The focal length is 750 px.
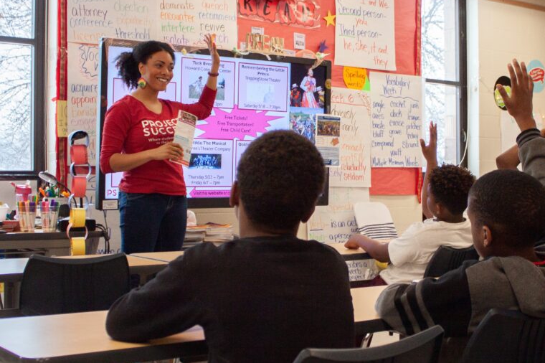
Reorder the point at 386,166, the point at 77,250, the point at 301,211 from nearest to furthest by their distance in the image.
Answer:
the point at 301,211
the point at 77,250
the point at 386,166

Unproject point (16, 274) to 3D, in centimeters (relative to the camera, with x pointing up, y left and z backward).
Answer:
(-31, 85, -251)

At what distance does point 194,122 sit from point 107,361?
7.32 feet

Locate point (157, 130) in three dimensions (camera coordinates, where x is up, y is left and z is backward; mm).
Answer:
(248, 557, -3662)

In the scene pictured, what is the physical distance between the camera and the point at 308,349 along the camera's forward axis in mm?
1111

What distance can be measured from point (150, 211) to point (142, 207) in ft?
0.13

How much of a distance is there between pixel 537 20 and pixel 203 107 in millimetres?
4389

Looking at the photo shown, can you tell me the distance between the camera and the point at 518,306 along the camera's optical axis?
1619 mm

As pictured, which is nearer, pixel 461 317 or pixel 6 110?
pixel 461 317

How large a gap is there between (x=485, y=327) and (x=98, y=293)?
4.79 ft

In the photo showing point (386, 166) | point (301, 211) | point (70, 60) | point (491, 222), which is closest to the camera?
point (301, 211)

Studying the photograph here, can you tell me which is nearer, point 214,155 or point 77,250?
point 77,250

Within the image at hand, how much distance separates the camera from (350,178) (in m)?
5.73

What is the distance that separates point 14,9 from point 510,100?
11.3 feet

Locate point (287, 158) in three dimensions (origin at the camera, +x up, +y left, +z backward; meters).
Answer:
(0.04, -0.03, -1.39)

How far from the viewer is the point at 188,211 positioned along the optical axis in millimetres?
4724

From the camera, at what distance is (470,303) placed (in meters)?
1.62

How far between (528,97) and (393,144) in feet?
12.7

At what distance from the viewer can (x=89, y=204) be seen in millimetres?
4535

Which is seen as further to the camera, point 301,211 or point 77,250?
point 77,250

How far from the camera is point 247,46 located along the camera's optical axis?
5274 millimetres

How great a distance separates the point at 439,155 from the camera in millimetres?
6561

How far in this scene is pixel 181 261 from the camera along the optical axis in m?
1.32
